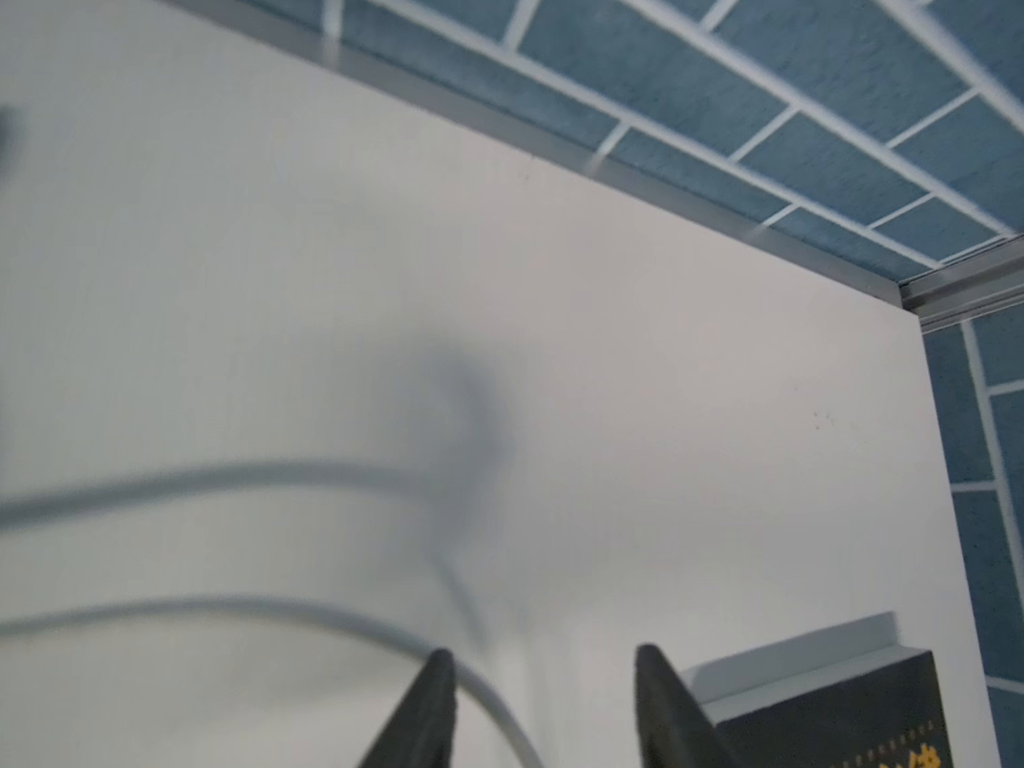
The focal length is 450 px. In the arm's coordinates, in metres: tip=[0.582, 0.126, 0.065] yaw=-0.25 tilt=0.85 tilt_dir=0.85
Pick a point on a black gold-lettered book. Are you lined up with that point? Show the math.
Black gold-lettered book: pixel (833, 729)
Spot straight below the gripper: (458, 623)
Offset right in the picture ≈ 0.166 m
Offset up in the picture ≈ -0.048 m
Picture right, in the arm's axes = (cos(yaw), sin(yaw)) = (cos(-0.25), sin(-0.25)) = (0.969, -0.247)
Picture up, in the arm's axes = (-sin(yaw), cos(yaw)) = (0.247, 0.969)
Move = offset right * picture right + offset up * picture up = 0.166 * (0.969, -0.247) + (-0.048) * (0.247, 0.969) = (0.149, -0.088) m
Goal = tip + move = (0.582, 0.126) + (0.149, -0.088) = (0.731, 0.038) m
Length of the move = sqrt(0.149^2 + (-0.088)^2) = 0.173 m
Lined up (within 0.02 m)? 0.173 >= 0.02, so no
